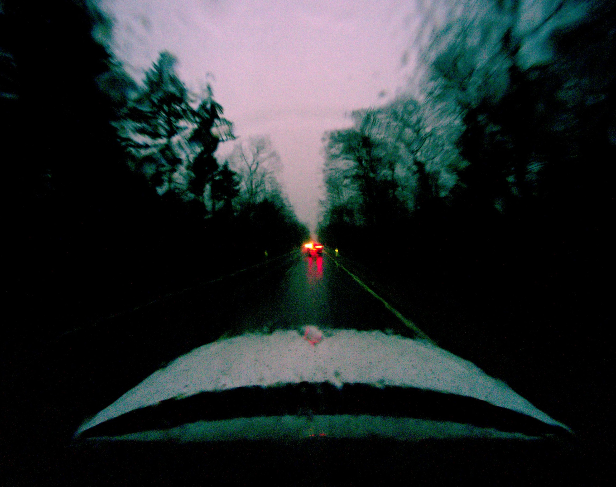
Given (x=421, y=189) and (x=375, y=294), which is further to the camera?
(x=421, y=189)

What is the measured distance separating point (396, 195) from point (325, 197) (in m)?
13.7

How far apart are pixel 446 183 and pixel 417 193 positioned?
5.46 metres

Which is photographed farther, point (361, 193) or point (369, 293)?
point (361, 193)

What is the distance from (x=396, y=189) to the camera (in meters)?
23.8

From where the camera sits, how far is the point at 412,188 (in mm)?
19805

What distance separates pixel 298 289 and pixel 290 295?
0.74 meters

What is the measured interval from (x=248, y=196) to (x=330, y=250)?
2313 centimetres

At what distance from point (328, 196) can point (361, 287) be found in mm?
28422

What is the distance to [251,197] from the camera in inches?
1698

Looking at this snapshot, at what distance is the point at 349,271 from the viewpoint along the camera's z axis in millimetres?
12386

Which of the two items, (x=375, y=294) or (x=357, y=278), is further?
(x=357, y=278)

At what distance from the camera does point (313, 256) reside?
29.6m

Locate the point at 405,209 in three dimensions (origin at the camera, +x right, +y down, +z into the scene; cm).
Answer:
(926, -325, 2297)

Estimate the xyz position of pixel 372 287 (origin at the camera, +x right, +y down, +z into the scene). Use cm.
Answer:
(207, 156, 800)

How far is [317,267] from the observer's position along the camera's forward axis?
2936 centimetres

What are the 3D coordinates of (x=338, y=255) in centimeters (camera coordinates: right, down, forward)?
(306, 158, 2697)

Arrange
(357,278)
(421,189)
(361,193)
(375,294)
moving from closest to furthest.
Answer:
(375,294) → (357,278) → (421,189) → (361,193)

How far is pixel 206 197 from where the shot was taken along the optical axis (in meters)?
24.6

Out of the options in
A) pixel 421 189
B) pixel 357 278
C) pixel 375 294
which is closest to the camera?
pixel 375 294

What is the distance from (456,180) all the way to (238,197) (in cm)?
2683

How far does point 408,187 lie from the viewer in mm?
19417

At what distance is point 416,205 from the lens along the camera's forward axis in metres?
19.9
